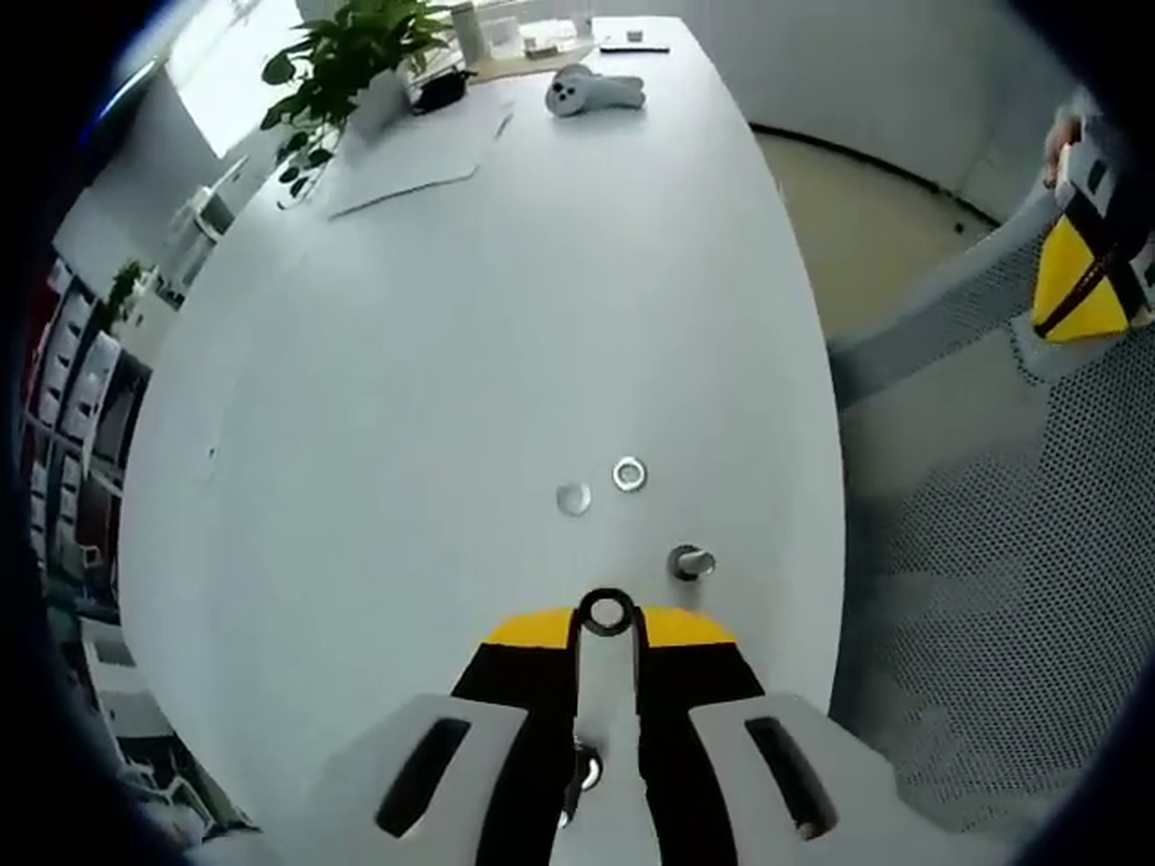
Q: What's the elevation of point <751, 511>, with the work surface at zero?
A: 0.0 centimetres
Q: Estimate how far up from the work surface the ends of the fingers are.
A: 7.7 centimetres
